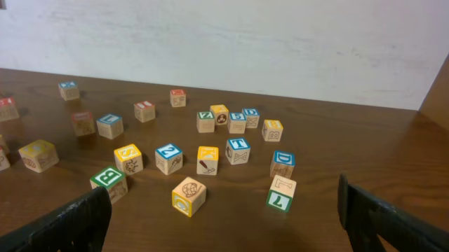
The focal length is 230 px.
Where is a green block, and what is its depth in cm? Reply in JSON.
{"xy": [278, 199], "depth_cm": 29.3}
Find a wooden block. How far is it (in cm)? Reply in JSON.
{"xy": [38, 153], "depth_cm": 29.9}
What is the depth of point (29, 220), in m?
0.252
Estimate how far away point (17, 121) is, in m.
0.406
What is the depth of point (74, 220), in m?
0.071
